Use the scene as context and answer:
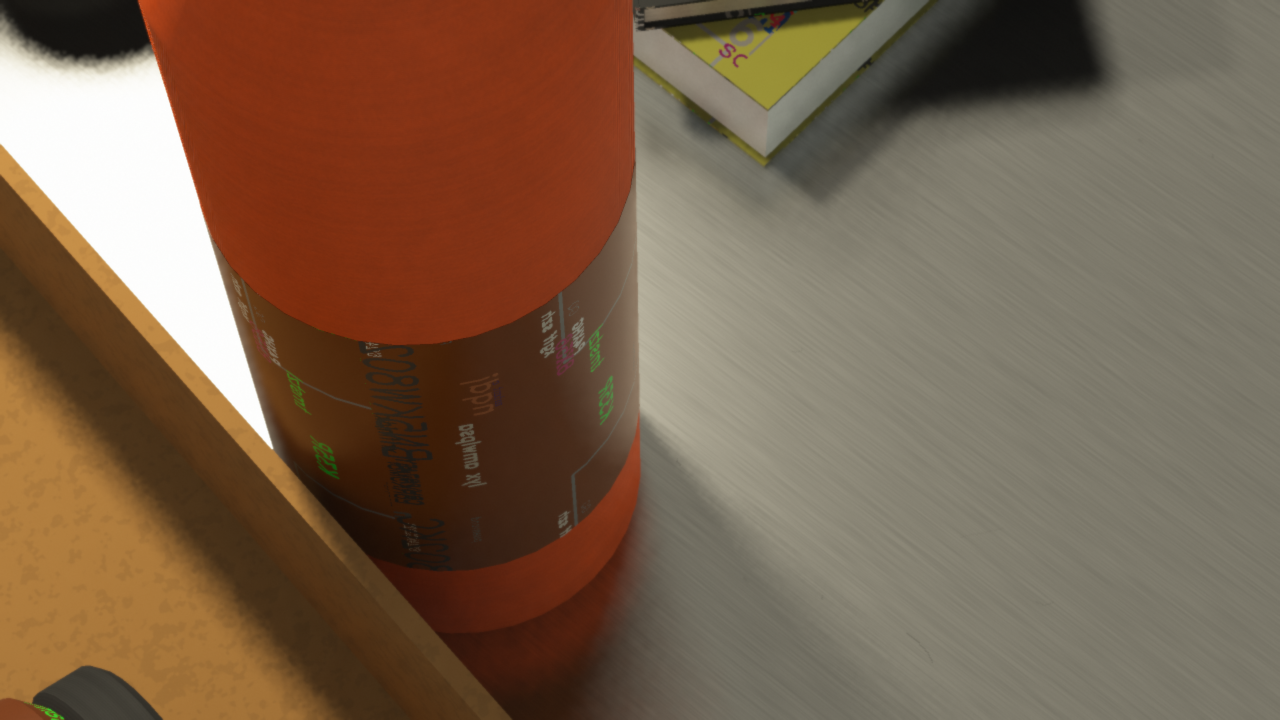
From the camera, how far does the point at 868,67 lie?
2.439 feet

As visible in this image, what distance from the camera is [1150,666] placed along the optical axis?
0.667 metres

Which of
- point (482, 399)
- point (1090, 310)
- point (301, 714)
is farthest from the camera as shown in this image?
point (1090, 310)

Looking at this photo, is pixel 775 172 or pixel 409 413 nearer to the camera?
pixel 409 413

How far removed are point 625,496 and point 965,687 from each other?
94 millimetres

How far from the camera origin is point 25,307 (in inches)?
27.93

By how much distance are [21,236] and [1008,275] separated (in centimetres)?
24.9

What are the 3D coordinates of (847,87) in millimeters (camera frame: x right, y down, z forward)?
(55, -73, 741)

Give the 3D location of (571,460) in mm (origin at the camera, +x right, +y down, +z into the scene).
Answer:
(-15, 22, 609)

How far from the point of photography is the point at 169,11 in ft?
1.538

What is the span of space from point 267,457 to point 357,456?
1.32 inches

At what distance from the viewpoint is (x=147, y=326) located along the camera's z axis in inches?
24.64

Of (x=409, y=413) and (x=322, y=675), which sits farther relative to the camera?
(x=322, y=675)

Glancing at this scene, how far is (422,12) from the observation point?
1.483ft

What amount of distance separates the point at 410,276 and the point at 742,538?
19.6 cm

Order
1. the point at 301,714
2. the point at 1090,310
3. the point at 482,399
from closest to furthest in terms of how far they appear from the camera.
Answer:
1. the point at 482,399
2. the point at 301,714
3. the point at 1090,310

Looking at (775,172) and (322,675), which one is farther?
(775,172)

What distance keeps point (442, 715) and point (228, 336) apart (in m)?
0.138

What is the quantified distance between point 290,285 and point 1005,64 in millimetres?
282

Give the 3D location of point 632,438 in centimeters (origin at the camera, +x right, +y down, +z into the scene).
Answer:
(-0.2, 1.8, 64.8)

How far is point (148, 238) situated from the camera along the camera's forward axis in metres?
0.722

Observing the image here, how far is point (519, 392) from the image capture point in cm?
56.3

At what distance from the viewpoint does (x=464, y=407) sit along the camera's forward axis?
0.561 meters
